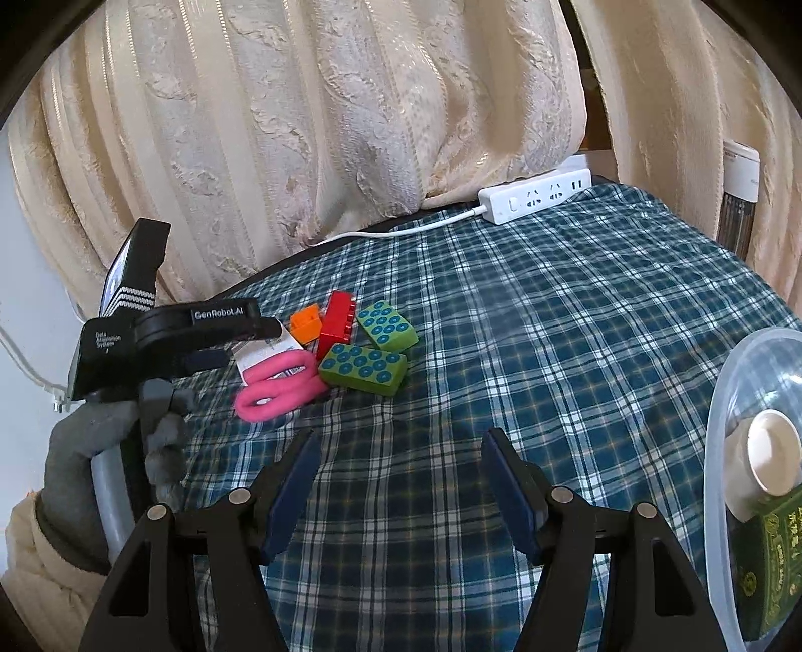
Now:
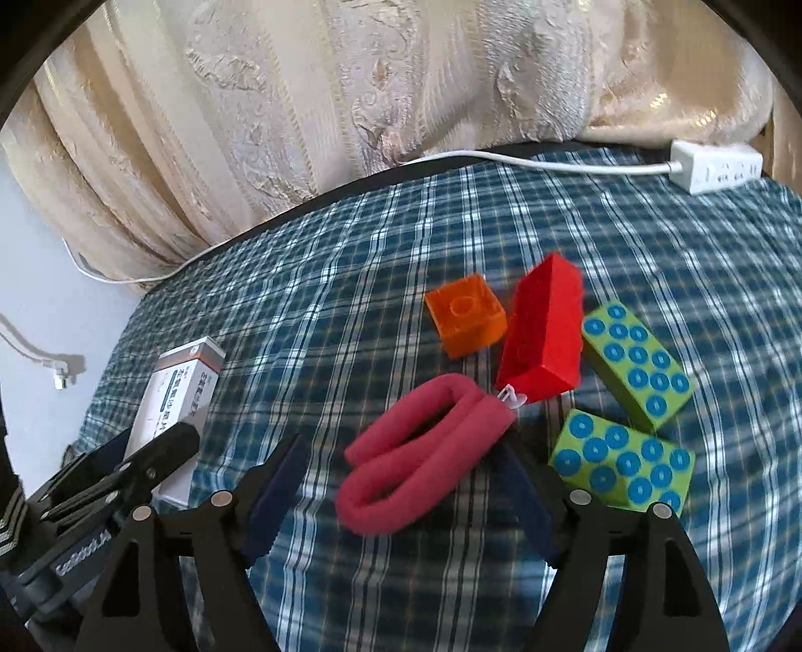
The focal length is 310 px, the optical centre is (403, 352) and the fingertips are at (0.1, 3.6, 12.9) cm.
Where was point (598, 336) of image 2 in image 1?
[363, 317]
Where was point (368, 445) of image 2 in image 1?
[254, 376]
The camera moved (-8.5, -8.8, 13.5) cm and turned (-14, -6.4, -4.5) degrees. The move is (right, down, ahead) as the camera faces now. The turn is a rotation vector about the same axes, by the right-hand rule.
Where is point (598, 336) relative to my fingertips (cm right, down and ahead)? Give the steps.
In image 1: (363, 317)
Lens distortion: too large to triangulate
Estimated depth ≈ 11.6 cm
Right of the camera ≈ 8.5 cm
Down from the camera ≈ -0.7 cm
From the fingertips = (right, down, depth) - fingertips = (8.5, -0.7, 11.6) - (0.1, 3.6, 12.9) = (8.4, -4.3, -1.3) cm
Would closing now pinch that exact spot? no
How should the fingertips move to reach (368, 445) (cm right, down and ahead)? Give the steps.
In image 1: (254, 376)
Lens distortion: small
Corrected for the turn = (254, 376) rotated by (14, 6.4, 4.5) degrees = (294, 290)
Disparity in y = 290 - 445 = -155 px
Pixels from centre = 290 - 352 = -62 px
Depth = (focal length * move down - pixels from centre * move ahead) / disparity = (310 * (-8.8) - (-62) * 13.5) / (-155) = (-2728 - (-837)) / (-155) = -1891 / (-155) = 12.2 cm
Right of the camera = (x - centre x) * depth / focal length = (368 - 403) * 12.2 / 310 = -1.4 cm
Down from the camera = (y - centre y) * depth / focal length = (445 - 352) * 12.2 / 310 = 3.7 cm
From the fingertips = (right, down, depth) - fingertips = (-1.4, 3.7, 12.2) - (0.1, 3.6, 12.9) = (-1.5, 0.1, -0.7) cm
Would closing now pinch that exact spot? yes
